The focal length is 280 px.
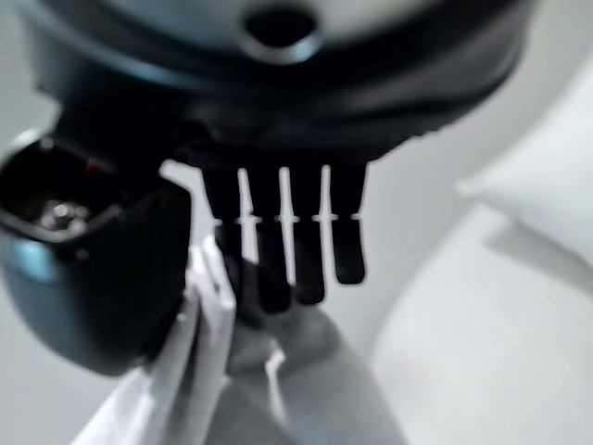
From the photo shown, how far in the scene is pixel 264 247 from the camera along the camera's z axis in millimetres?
114

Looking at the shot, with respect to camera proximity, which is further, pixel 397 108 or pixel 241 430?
pixel 241 430

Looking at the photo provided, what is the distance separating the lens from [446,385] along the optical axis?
398mm

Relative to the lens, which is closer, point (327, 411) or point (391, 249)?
point (327, 411)

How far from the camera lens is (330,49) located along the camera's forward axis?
47 mm

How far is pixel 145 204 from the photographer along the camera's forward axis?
67mm

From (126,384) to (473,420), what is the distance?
1.456 feet

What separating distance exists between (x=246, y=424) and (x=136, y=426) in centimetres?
3.6

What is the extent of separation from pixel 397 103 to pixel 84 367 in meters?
0.102

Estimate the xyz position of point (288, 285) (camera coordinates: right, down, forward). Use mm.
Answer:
(-3, 21, 113)

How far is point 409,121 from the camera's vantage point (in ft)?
0.207

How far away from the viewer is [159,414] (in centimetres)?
8.3

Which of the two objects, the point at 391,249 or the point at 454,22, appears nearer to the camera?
the point at 454,22

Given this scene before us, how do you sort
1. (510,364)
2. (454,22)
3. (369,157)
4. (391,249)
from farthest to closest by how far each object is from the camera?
1. (391,249)
2. (510,364)
3. (369,157)
4. (454,22)

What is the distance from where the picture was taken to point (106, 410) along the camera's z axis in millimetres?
89

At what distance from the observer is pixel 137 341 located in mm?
78

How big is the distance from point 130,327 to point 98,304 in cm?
1.2

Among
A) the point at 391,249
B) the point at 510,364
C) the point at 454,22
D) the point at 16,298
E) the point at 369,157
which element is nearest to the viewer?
the point at 454,22

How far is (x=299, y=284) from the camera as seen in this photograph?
110mm

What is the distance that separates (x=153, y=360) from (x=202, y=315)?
0.77 inches

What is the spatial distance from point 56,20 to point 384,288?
62.5 cm

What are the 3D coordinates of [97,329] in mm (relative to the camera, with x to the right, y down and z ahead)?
(-48, 24, 68)

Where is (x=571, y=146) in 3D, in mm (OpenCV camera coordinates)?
(386, -119, 385)
